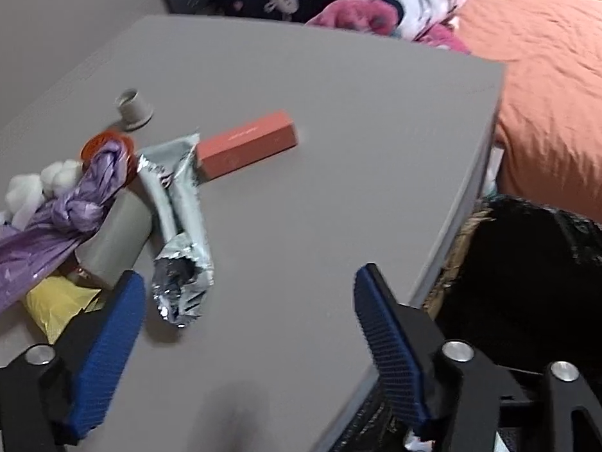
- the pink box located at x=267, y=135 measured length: 6.7 centimetres
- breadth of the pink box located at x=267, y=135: 2.6 centimetres
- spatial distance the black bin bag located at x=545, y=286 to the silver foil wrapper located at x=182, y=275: 33.1 centimetres
